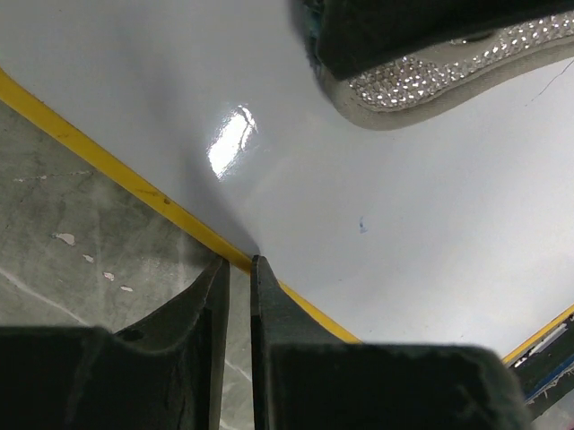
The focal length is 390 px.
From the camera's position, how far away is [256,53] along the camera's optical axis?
111mm

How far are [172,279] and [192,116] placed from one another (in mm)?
64

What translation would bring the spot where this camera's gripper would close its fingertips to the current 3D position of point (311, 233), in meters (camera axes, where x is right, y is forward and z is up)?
(0.028, 0.007, 0.011)

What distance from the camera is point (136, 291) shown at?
140 mm

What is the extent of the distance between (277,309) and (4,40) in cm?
9.1

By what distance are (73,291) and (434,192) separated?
0.482 ft

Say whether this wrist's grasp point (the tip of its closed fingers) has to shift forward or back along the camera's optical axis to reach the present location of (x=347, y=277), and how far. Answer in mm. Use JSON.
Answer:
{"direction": "forward", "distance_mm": 28}

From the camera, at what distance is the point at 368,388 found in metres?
0.032

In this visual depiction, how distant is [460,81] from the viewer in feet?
0.455

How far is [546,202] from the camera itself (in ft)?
0.663

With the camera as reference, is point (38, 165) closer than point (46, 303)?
Yes

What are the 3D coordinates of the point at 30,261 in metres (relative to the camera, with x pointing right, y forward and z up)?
(-0.083, 0.118, -0.015)

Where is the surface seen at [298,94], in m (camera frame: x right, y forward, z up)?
(0.003, 0.123, 0.038)

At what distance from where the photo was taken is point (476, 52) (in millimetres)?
134

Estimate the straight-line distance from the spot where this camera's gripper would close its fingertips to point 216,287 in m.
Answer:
0.038

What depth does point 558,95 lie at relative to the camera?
0.543 ft

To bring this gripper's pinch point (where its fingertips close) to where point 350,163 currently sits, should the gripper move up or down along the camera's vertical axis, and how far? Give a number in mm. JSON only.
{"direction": "up", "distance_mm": 37}

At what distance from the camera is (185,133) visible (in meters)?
0.115

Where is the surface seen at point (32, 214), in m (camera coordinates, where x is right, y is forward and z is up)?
(-0.078, 0.111, 0.000)

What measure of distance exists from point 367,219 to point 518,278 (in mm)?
126

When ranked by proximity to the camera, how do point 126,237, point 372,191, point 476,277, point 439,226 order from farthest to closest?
point 476,277, point 439,226, point 372,191, point 126,237

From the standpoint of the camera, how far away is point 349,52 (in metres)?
0.104

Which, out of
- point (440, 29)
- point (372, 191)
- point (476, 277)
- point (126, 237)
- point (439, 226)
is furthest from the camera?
point (476, 277)

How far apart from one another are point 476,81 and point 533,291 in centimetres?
16.3

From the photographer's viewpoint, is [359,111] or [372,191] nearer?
[359,111]

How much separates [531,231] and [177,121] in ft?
0.626

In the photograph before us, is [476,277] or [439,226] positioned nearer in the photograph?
[439,226]
